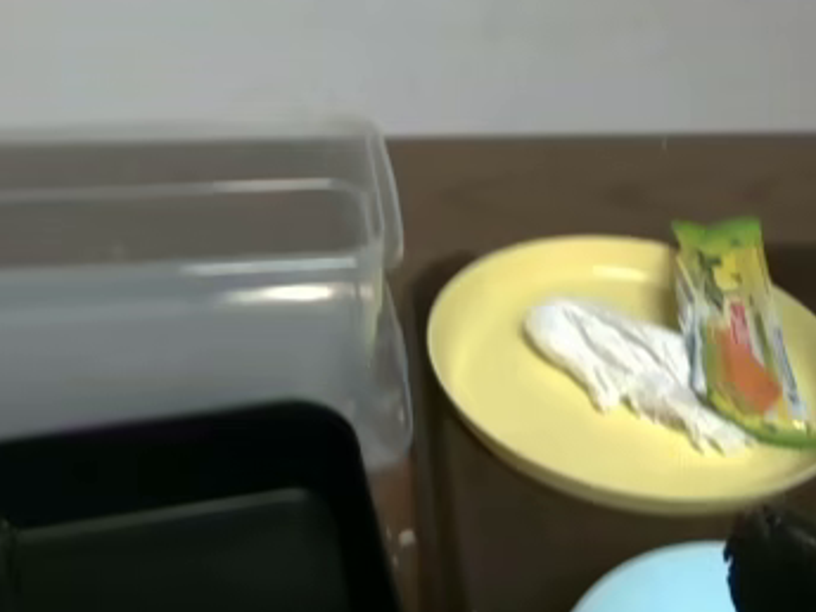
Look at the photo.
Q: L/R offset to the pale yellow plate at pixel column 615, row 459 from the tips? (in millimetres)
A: 100 millimetres to the right.
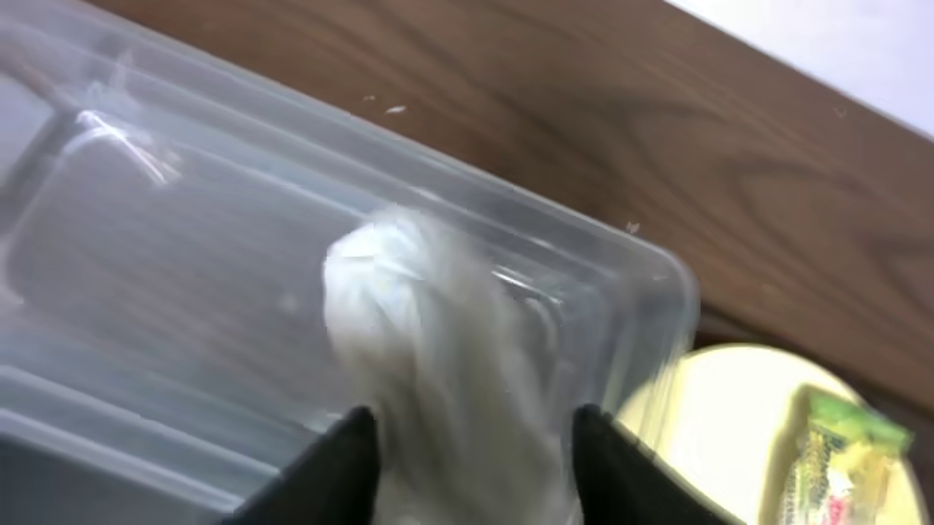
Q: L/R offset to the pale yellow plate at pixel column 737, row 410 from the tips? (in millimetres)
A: 151 millimetres to the right.
